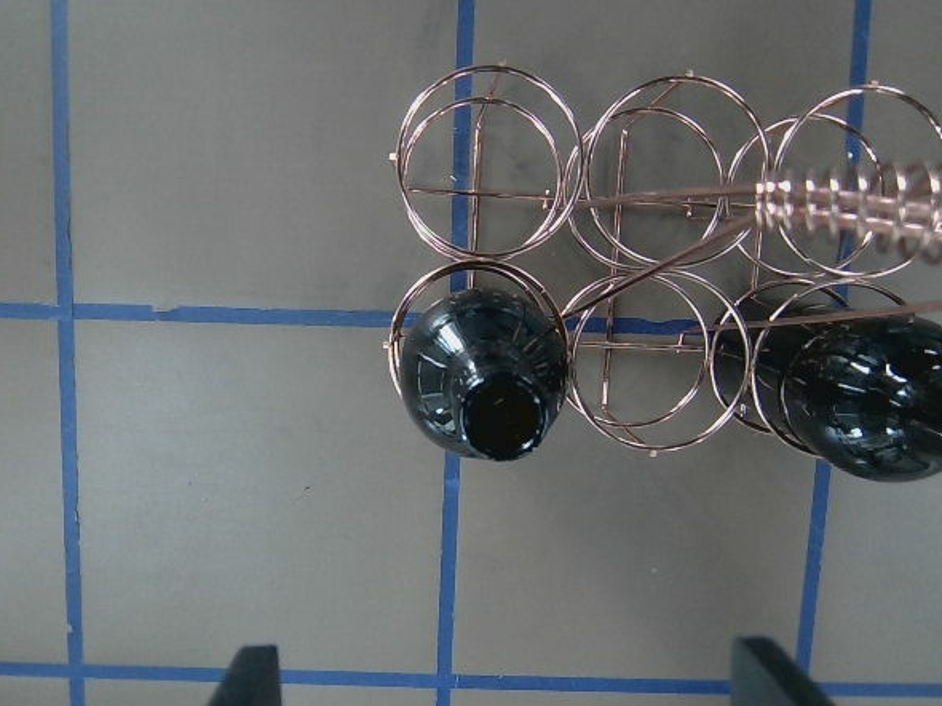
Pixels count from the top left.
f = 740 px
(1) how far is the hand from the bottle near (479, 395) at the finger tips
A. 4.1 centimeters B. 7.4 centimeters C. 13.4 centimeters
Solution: B.
